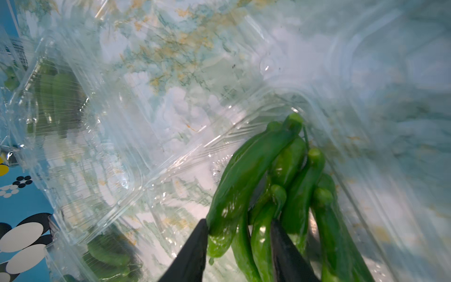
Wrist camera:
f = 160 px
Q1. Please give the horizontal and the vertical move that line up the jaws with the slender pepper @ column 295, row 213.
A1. 3.6 cm right / 0.9 cm up

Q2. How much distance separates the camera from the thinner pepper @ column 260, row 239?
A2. 8.7 cm

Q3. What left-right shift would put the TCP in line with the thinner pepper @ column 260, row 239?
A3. 1.5 cm right

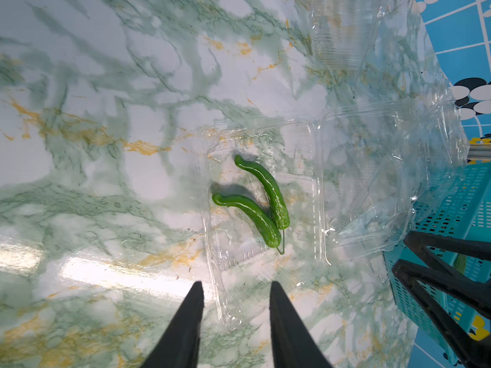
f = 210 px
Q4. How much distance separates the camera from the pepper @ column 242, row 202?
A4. 23.0 cm

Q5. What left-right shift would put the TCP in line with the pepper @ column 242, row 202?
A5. 1.1 cm right

